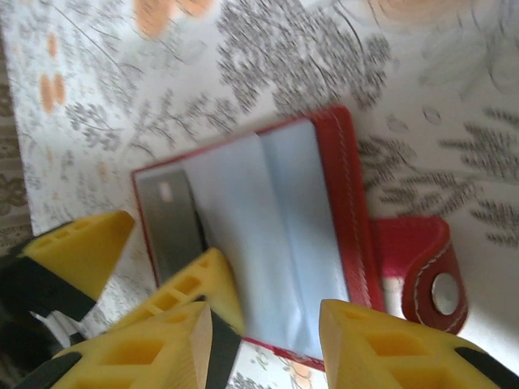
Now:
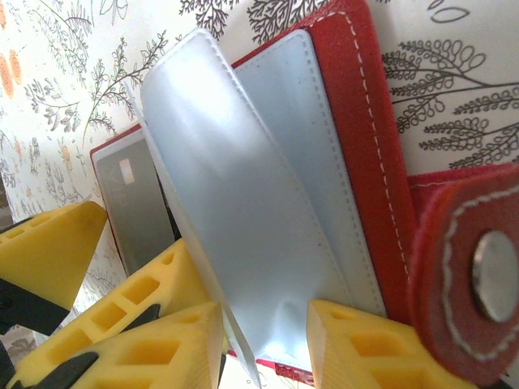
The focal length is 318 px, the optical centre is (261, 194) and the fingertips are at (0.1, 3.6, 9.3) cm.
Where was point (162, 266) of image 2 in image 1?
[201, 268]
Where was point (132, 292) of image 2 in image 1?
[181, 287]
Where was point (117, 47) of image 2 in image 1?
[163, 94]
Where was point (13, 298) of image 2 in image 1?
[55, 288]
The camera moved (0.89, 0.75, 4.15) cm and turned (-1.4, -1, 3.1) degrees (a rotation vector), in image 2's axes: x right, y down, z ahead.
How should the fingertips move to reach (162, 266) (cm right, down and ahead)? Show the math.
Same point in image 1: (201, 268)
Lens distortion: small
Corrected for the turn = (201, 268) rotated by (1.4, 1, -3.1) degrees = (211, 263)
Disparity in x = 211 - 162 = 49 px
Pixels from centre = 211 - 261 = -50 px
Depth = (focal length * move right - pixels from centre * move ahead) / disparity = (318 * 0.89 - (-50) * 4.15) / 49 = (283.02 - (-207.5)) / 49 = 490.52 / 49 = 10.0 cm
Right of the camera = (x - centre x) * depth / focal length = (162 - 261) * 10.0 / 318 = -3.1 cm
Down from the camera = (y - centre y) * depth / focal length = (266 - 194) * 10.0 / 318 = 2.3 cm
Offset = (right, down, depth) - fingertips = (-3.1, 2.3, 10.0) - (0.1, 3.6, 9.3) = (-3.2, -1.3, 0.7) cm
Between the fingers? maybe
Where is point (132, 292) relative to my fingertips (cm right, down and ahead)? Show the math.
Same point in image 1: (181, 287)
Lens distortion: small
Corrected for the turn = (181, 287) rotated by (1.4, 1, -3.1) degrees = (192, 282)
Disparity in x = 192 - 132 = 60 px
Pixels from centre = 192 - 261 = -69 px
Depth = (focal length * move right - pixels from centre * move ahead) / disparity = (318 * 0.89 - (-69) * 4.15) / 60 = (283.02 - (-286.35)) / 60 = 569.37 / 60 = 9.5 cm
Right of the camera = (x - centre x) * depth / focal length = (132 - 261) * 9.5 / 318 = -3.9 cm
Down from the camera = (y - centre y) * depth / focal length = (292 - 194) * 9.5 / 318 = 2.9 cm
Offset = (right, down, depth) - fingertips = (-3.9, 2.9, 9.5) - (0.1, 3.6, 9.3) = (-4.0, -0.7, 0.2) cm
Between the fingers? maybe
